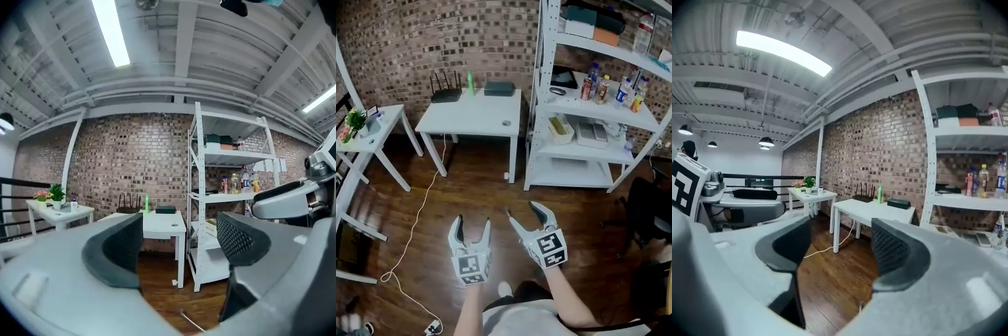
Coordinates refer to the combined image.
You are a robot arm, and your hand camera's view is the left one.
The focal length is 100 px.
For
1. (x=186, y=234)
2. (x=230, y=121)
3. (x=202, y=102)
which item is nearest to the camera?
(x=230, y=121)

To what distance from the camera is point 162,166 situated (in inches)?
56.77

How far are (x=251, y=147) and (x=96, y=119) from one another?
9.961 feet

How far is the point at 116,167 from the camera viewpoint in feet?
4.814

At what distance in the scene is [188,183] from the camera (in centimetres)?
132.0

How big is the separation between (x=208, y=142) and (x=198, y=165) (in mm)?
231

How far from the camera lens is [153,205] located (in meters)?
1.348

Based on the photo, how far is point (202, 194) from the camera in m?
0.737

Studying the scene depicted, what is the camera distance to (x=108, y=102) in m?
1.746

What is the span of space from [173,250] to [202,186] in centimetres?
117.2

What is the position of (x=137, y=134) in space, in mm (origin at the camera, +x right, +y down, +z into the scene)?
(-501, -532, 1551)

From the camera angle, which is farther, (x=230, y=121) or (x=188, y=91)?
(x=188, y=91)

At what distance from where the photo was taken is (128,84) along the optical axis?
1538mm

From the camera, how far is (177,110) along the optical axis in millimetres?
1614

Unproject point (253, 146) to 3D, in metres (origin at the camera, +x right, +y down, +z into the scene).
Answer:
(1.585, -0.407, 1.438)

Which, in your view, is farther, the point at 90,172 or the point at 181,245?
the point at 90,172

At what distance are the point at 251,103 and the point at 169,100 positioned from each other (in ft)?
5.116
